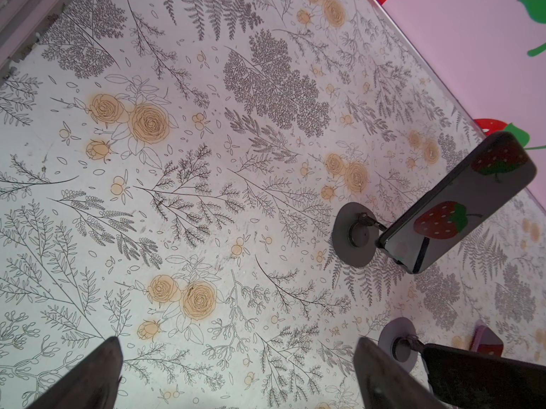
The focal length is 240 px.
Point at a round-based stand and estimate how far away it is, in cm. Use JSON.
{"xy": [354, 237], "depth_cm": 31.8}
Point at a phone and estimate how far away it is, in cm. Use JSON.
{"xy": [498, 169], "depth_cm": 22.6}
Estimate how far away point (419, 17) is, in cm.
34.2
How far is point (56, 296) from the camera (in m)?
0.21
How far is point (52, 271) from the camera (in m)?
0.21
